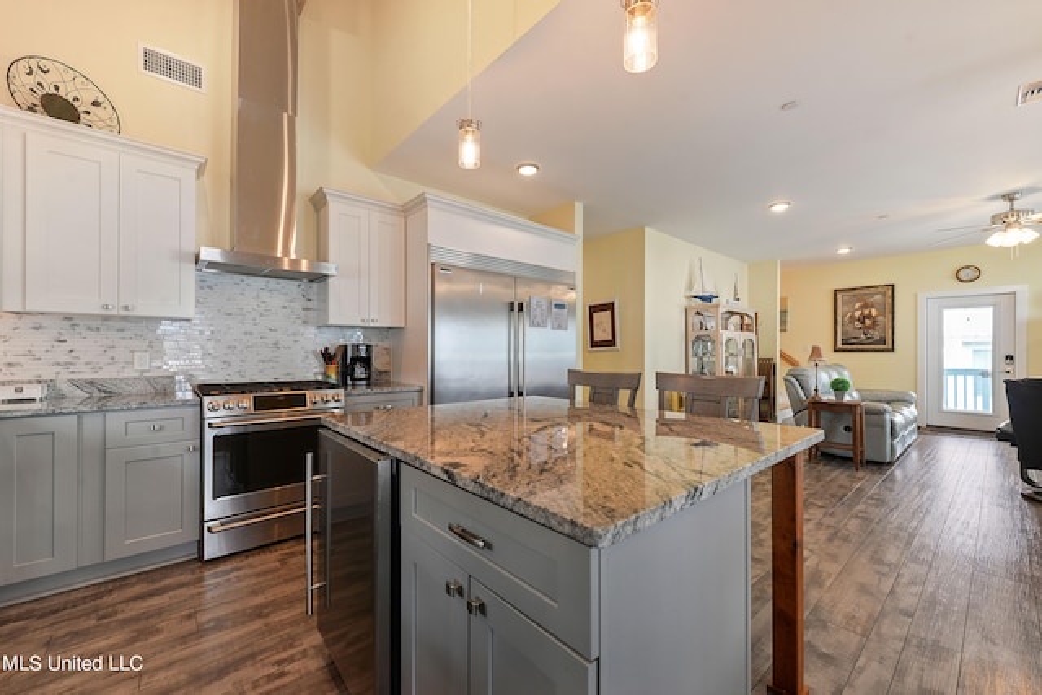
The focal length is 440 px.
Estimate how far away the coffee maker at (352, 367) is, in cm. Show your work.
Edges: (354, 343), (354, 385)
True span: about 33.1 cm
Apparent span = 385 - 343 = 42 px
Depth = focal length * true span / apparent span = 440 * 33.1 / 42 = 346.8 cm
